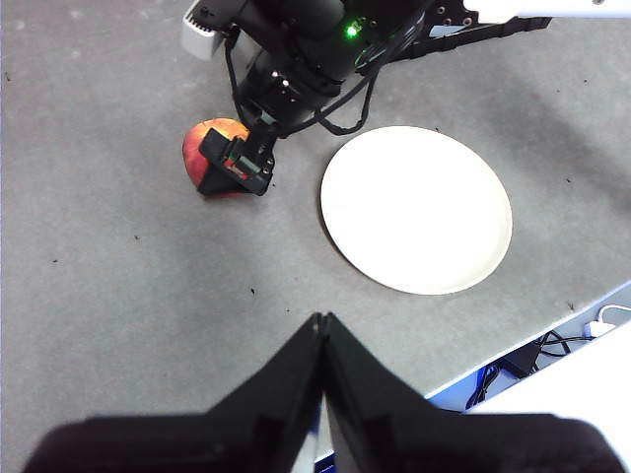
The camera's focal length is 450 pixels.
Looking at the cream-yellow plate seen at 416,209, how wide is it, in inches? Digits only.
8.0
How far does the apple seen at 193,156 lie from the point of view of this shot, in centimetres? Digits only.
42.0
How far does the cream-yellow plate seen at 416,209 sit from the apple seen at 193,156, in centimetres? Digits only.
23.7
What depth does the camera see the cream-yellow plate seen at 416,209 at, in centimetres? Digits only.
48.7
